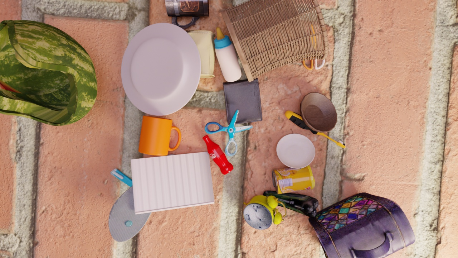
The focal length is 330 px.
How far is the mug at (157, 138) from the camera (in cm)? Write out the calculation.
Edge pixels: (140, 135), (181, 135)
Physical size across the line of sight ≈ 11.1 cm
Apparent size = 181 - 140 = 41 px
Depth = focal length × physical size / apparent size = 330 × 11.1 / 41 = 89.3 cm
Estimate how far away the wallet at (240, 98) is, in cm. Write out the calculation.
Edge pixels: (240, 80), (245, 122)
Physical size across the line of sight ≈ 11.8 cm
Apparent size = √((245 - 240)² + (122 - 80)²) = 42 px
Depth = focal length × physical size / apparent size = 330 × 11.8 / 42 = 92.7 cm
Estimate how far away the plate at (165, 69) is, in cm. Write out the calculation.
Edge pixels: (160, 23), (160, 116)
Physical size across the line of sight ≈ 24.3 cm
Apparent size = 116 - 23 = 93 px
Depth = focal length × physical size / apparent size = 330 × 24.3 / 93 = 86.2 cm
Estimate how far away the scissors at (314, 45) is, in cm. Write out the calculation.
Edge pixels: (312, 25), (303, 65)
Physical size across the line of sight ≈ 11.6 cm
Apparent size = √((312 - 303)² + (65 - 25)²) = 41 px
Depth = focal length × physical size / apparent size = 330 × 11.6 / 41 = 93.4 cm
